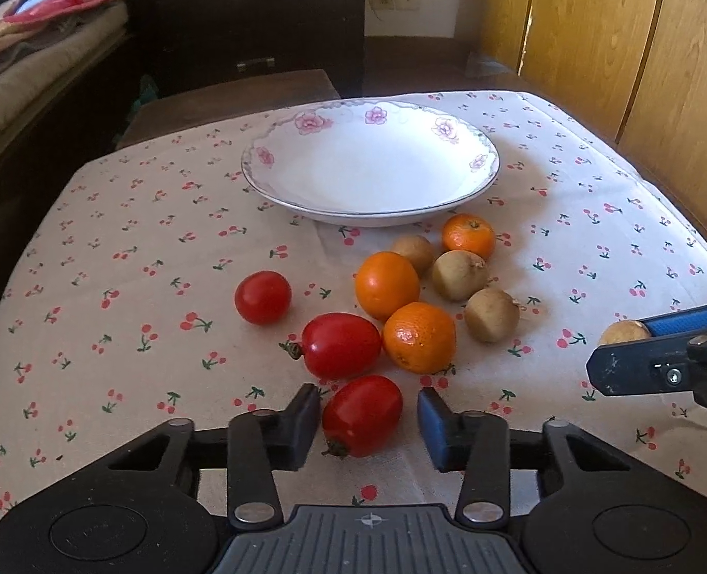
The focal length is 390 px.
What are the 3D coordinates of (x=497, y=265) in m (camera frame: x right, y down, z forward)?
(0.087, -0.014, 0.225)

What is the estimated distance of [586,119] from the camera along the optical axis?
744 millimetres

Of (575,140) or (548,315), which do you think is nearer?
(548,315)

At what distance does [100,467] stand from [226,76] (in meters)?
0.975

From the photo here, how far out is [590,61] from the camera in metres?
0.658

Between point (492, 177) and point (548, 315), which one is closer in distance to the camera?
point (548, 315)

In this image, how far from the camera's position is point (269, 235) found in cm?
24.6

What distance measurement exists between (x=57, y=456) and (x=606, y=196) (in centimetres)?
42.4

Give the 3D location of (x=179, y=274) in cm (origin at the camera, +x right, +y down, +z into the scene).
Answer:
(-10.8, -0.9, 22.3)

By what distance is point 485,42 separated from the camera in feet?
3.394

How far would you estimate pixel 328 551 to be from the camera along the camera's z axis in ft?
0.163

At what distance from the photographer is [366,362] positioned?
0.544 feet

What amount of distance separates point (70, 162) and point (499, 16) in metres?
1.166

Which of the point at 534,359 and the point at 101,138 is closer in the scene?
the point at 534,359

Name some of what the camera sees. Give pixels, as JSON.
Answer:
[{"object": "white plate", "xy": [279, 187]}]

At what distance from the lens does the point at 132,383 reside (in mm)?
171

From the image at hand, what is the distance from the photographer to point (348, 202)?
0.259m

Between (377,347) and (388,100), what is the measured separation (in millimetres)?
330
